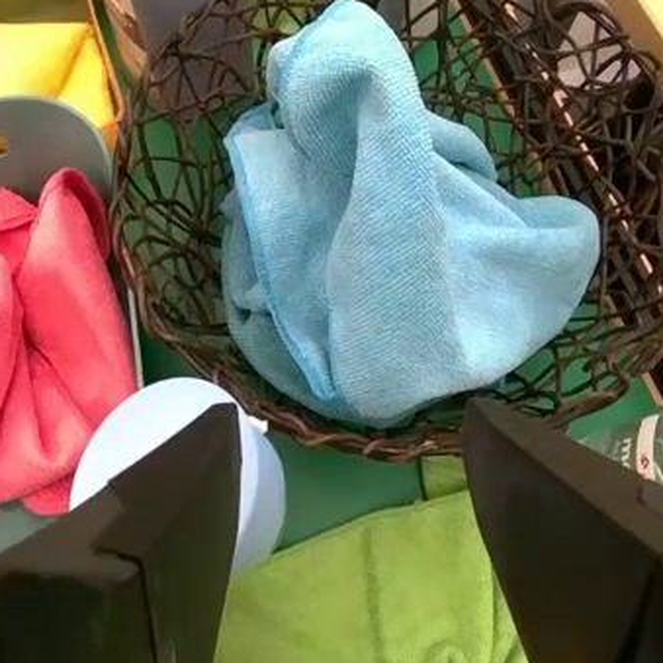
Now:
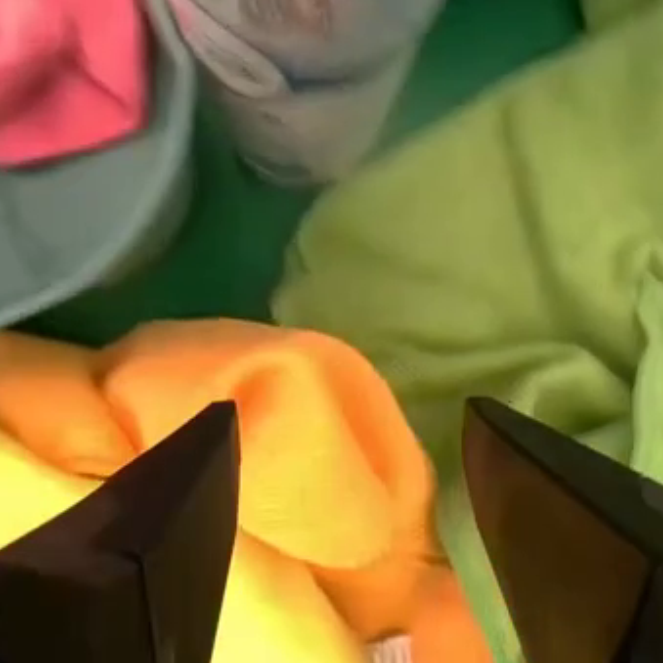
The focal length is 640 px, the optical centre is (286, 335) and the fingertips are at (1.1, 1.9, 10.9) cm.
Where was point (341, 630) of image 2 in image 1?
out of view
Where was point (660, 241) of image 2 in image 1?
[456, 648]
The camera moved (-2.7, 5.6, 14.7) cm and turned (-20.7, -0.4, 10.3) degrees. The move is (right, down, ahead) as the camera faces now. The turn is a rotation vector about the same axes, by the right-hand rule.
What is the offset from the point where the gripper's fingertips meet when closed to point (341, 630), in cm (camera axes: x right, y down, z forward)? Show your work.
Same point in image 1: out of view, so can't triangulate
Estimated depth: about 19.9 cm
Right of the camera = (x - centre x) * depth / focal length = (341 - 286) * 19.9 / 640 = 1.7 cm
Down from the camera = (y - centre y) * depth / focal length = (630 - 335) * 19.9 / 640 = 9.2 cm
Offset = (right, down, depth) - fingertips = (1.7, 9.2, 19.9) - (1.1, 1.9, 10.9) = (0.6, 7.3, 9.0) cm
If I closed now, would that point be between the fingertips? no
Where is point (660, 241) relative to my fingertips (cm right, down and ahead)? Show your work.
Same point in image 1: (456, 648)
Lens distortion: small
With the camera's turn undone = (456, 648) rotated by (20.7, 0.4, -10.3) degrees = (474, 365)
Shift in x = 474 - 660 = -186 px
Pixels from centre = 474 - 286 = 188 px
Depth = (focal length * move right - pixels from centre * move ahead) / shift = (640 * (-2.7) - 188 * 14.7) / (-186) = (-1728 - 2763.6) / (-186) = -4491.6 / (-186) = 24.1 cm
Right of the camera = (x - centre x) * depth / focal length = (660 - 286) * 24.1 / 640 = 14.1 cm
Down from the camera = (y - centre y) * depth / focal length = (241 - 335) * 24.1 / 640 = -3.5 cm
Offset = (right, down, depth) - fingertips = (14.1, -3.5, 24.1) - (1.1, 1.9, 10.9) = (13.0, -5.4, 13.2) cm
If I closed now, would that point be between the fingertips? no
